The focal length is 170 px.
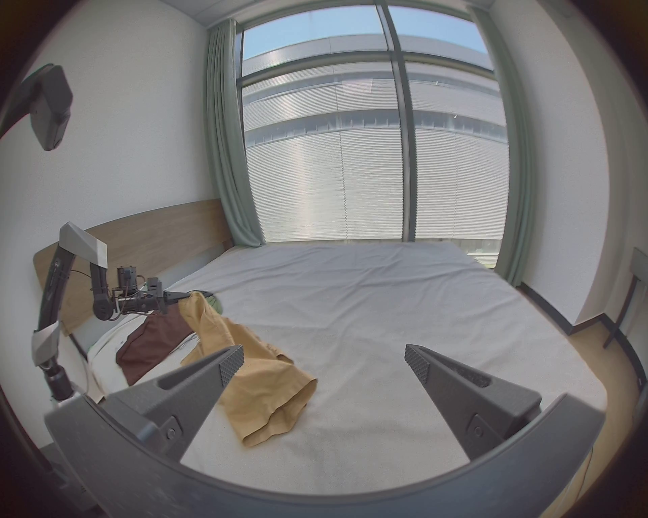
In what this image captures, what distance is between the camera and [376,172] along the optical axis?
1.313 metres

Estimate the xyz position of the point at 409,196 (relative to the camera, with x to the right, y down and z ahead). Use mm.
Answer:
(667, -489, 1229)

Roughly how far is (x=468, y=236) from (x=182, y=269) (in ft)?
7.430

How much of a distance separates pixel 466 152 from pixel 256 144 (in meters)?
1.774

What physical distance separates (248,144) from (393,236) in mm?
1548

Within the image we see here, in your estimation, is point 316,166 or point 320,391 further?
point 316,166

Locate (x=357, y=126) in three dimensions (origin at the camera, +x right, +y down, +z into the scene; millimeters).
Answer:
(273, -1073, 1198)

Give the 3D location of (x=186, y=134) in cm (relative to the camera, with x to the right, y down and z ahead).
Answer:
(-112.4, -102.5, 100.1)

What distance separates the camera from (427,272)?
32.04 inches

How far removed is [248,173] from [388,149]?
1187mm

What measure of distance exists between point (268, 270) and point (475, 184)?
1.707 m

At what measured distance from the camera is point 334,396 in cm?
33.0

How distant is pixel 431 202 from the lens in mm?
1209

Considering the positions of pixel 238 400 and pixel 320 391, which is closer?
pixel 238 400

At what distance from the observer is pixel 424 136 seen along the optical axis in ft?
3.438

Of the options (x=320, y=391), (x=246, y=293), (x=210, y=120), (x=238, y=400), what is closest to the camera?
(x=238, y=400)

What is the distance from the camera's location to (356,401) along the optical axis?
1.022ft

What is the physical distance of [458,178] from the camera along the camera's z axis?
109.7cm

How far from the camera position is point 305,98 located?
1.152 m

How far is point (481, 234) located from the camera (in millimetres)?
1189

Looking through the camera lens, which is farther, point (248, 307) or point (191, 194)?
point (191, 194)

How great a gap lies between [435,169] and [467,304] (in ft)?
3.557

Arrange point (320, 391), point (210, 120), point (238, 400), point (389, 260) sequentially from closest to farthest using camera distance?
point (238, 400) → point (320, 391) → point (389, 260) → point (210, 120)
